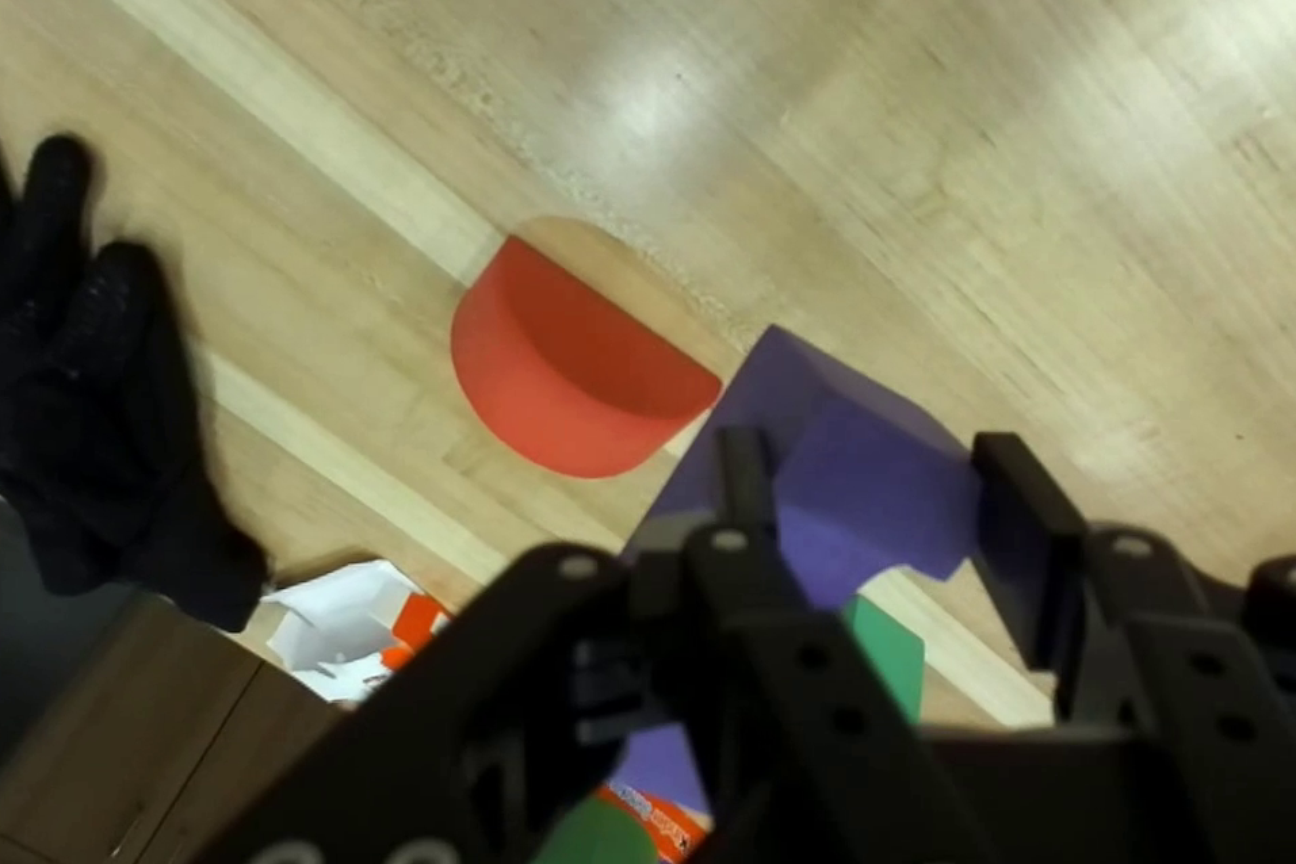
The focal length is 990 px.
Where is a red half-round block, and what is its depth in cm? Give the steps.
Pixel: (582, 389)
Opposite edges: (460, 303), (661, 445)
Size in pixels = √((661 - 460)² + (445 - 303)²) = 246 px
True size ≈ 7.3 cm
Distance = focal length × true size / size in pixels = 990 × 7.3 / 246 = 29.4 cm
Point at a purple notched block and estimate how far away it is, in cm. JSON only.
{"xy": [878, 486], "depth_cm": 16.1}
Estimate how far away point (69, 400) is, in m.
0.325
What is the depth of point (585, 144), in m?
0.265
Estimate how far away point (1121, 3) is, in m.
0.212
